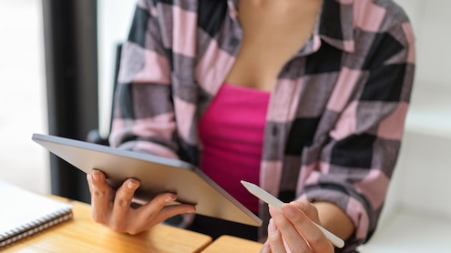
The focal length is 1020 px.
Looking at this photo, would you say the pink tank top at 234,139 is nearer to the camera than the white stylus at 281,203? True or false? false
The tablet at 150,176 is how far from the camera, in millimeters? ~1209 mm
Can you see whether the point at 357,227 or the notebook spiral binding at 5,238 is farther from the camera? the point at 357,227
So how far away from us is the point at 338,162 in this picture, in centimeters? ~156.1 cm
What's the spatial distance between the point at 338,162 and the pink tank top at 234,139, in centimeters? ~17.5 cm
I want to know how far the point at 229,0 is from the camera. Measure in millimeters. ~1595 mm
